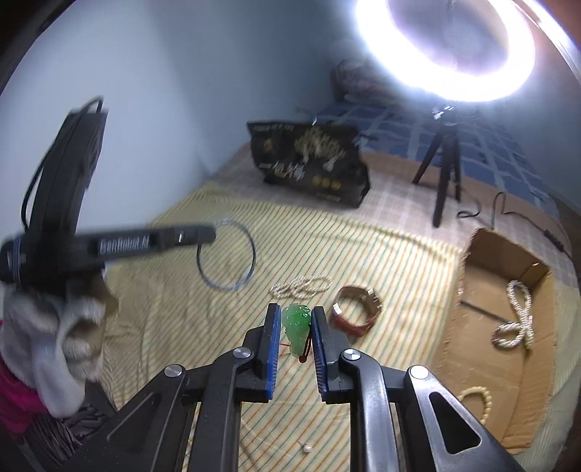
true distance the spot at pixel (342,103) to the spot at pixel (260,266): 1.037 m.
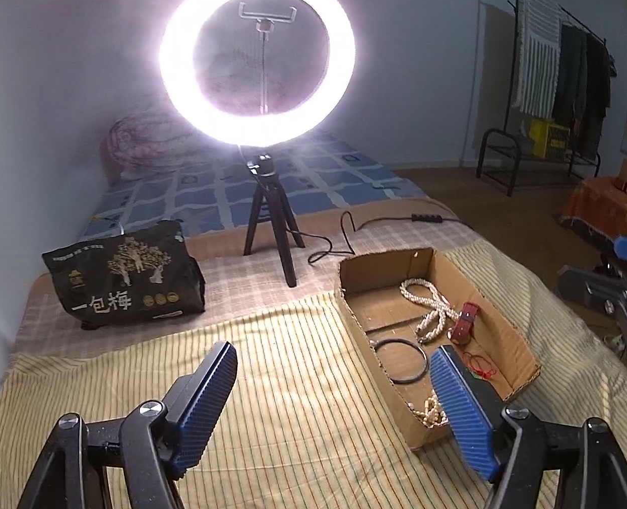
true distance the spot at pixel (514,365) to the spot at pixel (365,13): 1.847 m.
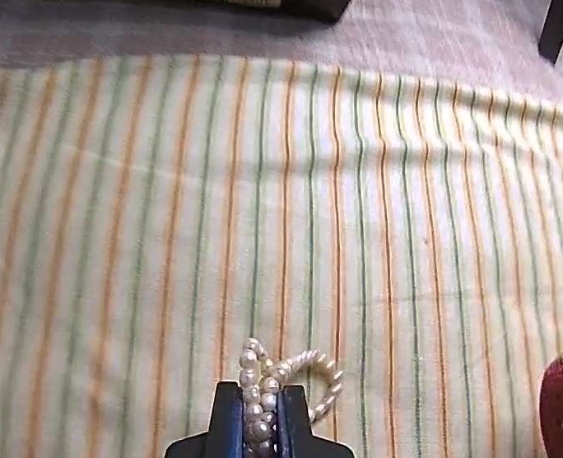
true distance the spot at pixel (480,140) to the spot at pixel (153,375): 0.165 m.
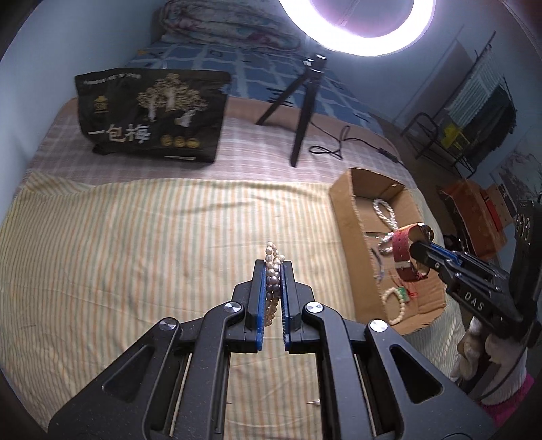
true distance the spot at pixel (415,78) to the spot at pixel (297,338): 2.307 m.
